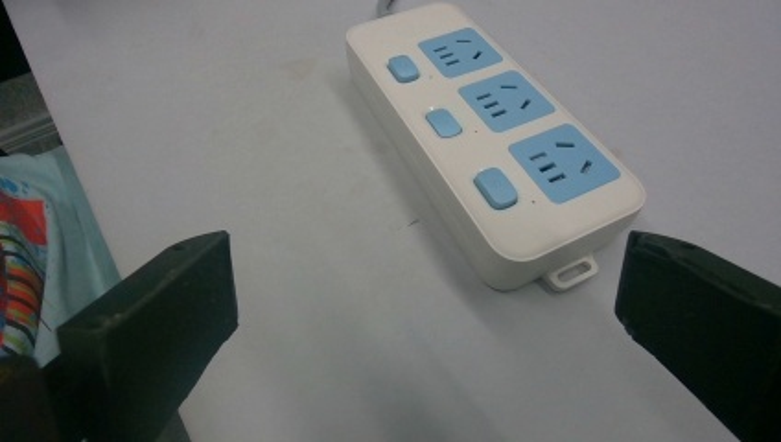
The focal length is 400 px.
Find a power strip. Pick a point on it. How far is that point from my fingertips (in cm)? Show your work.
Where the fingertips would meet: pixel (421, 243), depth ≈ 11.2 cm
Power strip: pixel (494, 139), depth ≈ 17.1 cm
Ahead = object depth - fingertip depth = 17.1 - 11.2 = 5.9 cm
Right of the fingertips ≈ 3.6 cm
Down from the fingertips ≈ -4.1 cm
Distance = √(ahead² + right² + down²) = √(5.9² + 3.6² + (-4.1)²) = 8.0 cm
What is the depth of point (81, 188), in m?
0.210
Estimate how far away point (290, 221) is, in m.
0.186
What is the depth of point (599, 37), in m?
0.255
